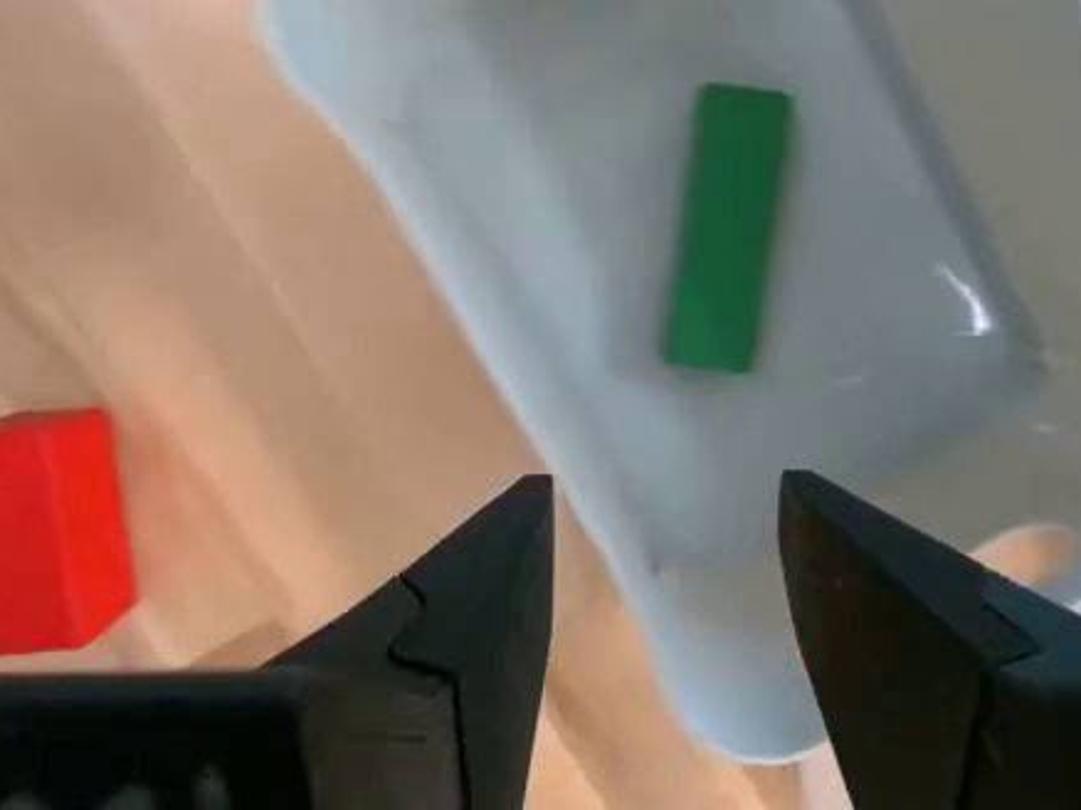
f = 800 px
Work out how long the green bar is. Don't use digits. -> Three inches.
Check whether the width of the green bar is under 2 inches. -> Yes.
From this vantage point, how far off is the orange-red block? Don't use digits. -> Eight inches.
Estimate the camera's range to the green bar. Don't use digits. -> Eight inches.
